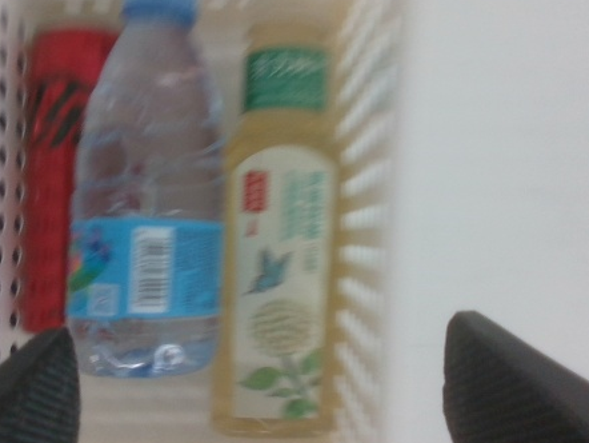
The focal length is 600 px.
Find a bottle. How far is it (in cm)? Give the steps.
Position in the image: (147, 199)
Edge pixels: (76, 170), (221, 178)
Size in the image = sqrt((221 - 76)^2 + (178 - 170)^2) = 145 px
Real size: about 6.0 cm
Depth = focal length * real size / size in the image = 600 * 6.0 / 145 = 24.8 cm
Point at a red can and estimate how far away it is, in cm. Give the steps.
Position in the image: (67, 56)
Edge pixels: (21, 320), (75, 29)
Size in the image = sqrt((75 - 21)^2 + (320 - 29)^2) = 296 px
Real size: about 14.5 cm
Depth = focal length * real size / size in the image = 600 * 14.5 / 296 = 29.4 cm
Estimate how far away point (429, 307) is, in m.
0.328
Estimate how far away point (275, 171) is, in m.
0.263
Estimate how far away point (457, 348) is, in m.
0.112
